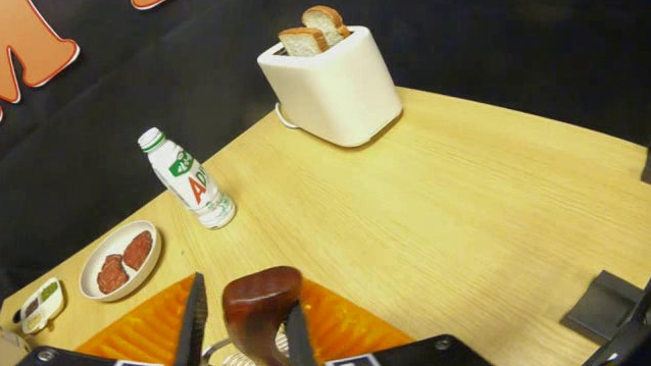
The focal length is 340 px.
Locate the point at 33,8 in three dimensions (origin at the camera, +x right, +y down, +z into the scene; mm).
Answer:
(-581, -397, 367)

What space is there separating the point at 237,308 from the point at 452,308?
19.5cm

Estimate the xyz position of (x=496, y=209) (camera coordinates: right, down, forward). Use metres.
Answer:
(0.166, 0.035, 0.281)

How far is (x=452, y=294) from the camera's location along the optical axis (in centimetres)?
24.3

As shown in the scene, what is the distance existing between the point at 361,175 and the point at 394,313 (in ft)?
0.673

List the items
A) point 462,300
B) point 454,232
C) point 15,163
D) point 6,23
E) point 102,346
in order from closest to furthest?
point 102,346 < point 462,300 < point 454,232 < point 6,23 < point 15,163

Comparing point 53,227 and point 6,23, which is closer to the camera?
point 6,23

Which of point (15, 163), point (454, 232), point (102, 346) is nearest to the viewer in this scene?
point (102, 346)

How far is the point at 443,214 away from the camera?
0.309 m

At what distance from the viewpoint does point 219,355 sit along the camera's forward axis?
278 millimetres

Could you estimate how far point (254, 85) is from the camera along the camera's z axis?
2.391ft

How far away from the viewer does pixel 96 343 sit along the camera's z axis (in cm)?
7.6

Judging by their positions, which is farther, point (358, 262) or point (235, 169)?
point (235, 169)

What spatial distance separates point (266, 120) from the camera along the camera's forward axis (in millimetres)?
664

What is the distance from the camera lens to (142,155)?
2.180 ft

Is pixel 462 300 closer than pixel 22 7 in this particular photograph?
Yes

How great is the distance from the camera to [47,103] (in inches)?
19.23

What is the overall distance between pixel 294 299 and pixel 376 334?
37mm

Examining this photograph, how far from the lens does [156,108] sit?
2.074 ft

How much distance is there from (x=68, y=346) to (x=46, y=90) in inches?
23.49

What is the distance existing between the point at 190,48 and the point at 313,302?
0.679 metres

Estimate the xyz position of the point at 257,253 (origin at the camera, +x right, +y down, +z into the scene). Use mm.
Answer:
(-77, 98, 382)

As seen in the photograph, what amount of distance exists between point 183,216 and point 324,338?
1.593 ft
